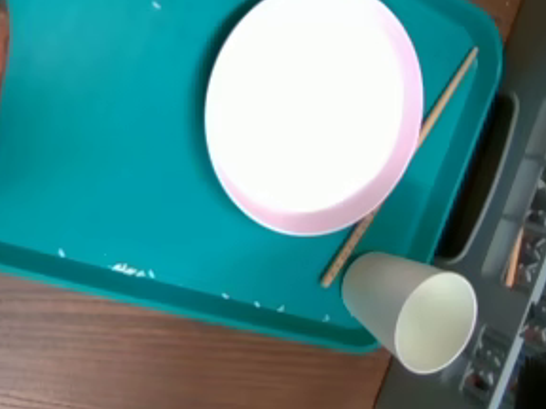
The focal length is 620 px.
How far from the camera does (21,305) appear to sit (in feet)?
1.331

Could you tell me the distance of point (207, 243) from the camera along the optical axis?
0.457 metres

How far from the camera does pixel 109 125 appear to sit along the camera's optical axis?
400mm

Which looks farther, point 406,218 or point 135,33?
point 406,218

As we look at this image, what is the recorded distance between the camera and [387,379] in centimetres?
58.0

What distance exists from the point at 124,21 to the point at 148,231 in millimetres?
146

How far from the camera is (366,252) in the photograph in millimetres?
528

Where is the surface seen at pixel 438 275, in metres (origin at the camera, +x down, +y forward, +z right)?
(0.050, 0.457, 0.118)

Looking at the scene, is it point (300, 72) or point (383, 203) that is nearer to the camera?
point (300, 72)

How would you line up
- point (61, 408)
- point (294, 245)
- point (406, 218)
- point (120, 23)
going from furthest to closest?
point (406, 218) > point (294, 245) > point (61, 408) > point (120, 23)

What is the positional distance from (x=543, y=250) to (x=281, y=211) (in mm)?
201

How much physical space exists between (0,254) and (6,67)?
11.8cm

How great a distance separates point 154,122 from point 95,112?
0.135 ft

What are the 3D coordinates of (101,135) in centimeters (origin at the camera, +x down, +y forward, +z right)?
(-4.6, 39.9, -11.4)

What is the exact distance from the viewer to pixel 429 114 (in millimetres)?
523

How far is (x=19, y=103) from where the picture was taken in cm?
37.0

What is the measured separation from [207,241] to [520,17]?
0.337 m

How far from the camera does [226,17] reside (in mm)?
421

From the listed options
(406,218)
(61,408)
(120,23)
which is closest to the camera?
(120,23)

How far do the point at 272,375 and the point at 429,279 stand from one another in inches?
6.15

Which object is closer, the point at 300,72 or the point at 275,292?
the point at 300,72

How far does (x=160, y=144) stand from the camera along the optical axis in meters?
0.421

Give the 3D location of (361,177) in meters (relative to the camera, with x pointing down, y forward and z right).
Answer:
(-0.023, 0.500, 0.069)
